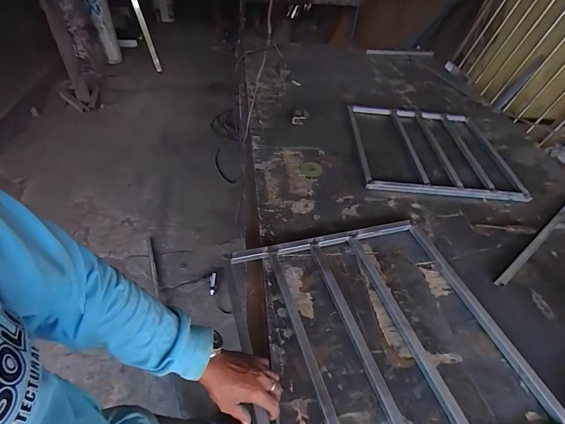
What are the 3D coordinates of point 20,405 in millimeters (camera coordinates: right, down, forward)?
(-175, 130, 207)

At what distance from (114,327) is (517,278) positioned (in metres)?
0.901

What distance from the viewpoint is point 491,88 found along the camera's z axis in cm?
183.1

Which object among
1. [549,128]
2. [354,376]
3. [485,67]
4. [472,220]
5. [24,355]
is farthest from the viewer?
[485,67]

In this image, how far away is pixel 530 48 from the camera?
5.386ft

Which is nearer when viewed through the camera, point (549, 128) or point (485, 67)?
point (549, 128)

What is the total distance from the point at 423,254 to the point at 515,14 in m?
1.800

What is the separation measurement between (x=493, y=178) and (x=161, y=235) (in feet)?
5.258

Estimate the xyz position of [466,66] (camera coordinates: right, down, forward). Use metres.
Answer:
(1.205, -0.954, 2.037)

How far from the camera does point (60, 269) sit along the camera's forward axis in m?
0.322

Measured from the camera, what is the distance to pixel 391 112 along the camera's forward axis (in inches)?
53.56

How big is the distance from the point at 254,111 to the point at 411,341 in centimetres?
98.8

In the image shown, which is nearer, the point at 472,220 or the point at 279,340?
the point at 279,340

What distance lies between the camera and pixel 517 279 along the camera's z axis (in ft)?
2.572

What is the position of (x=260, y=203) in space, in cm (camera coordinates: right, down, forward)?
(-6.6, -2.5, 91.4)

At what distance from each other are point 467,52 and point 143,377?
8.390 ft

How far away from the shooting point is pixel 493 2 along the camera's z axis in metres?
1.857

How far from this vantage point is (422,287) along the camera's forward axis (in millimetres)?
764

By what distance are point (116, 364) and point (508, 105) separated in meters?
2.315

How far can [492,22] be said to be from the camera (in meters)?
1.871

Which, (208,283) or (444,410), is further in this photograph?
(208,283)

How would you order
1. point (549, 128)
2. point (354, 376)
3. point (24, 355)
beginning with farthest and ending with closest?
point (549, 128)
point (354, 376)
point (24, 355)

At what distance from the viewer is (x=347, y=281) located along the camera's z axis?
757mm
